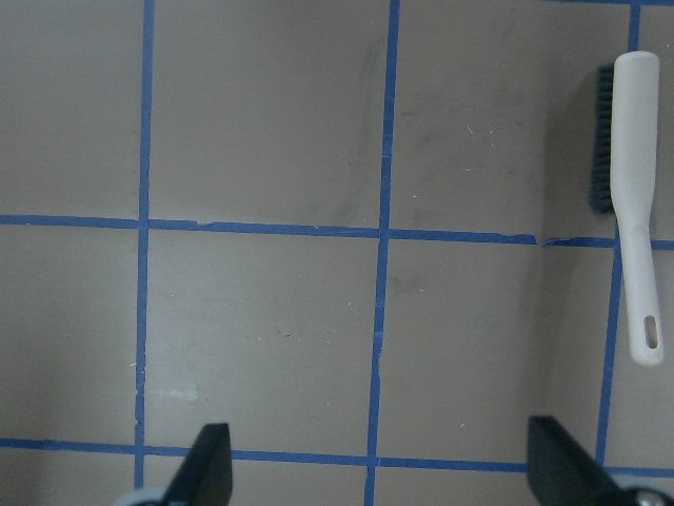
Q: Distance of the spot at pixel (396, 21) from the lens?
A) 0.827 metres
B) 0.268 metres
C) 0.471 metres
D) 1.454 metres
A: C
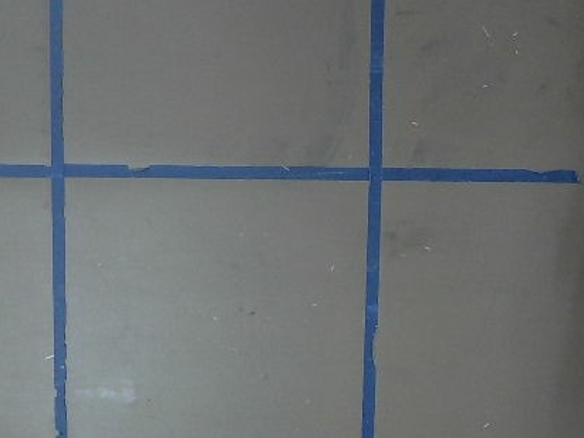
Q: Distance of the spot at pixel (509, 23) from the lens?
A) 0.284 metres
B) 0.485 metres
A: B
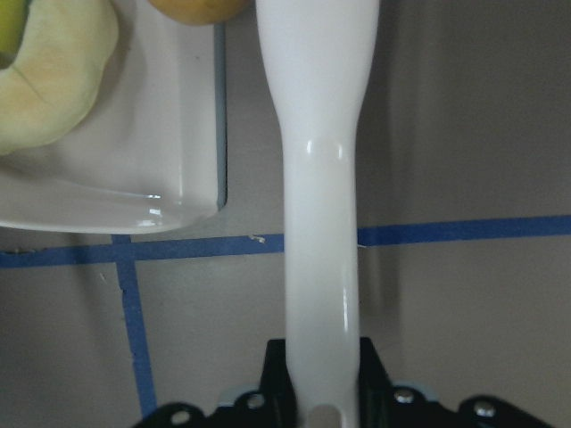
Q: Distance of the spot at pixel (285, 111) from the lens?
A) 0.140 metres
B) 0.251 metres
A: A
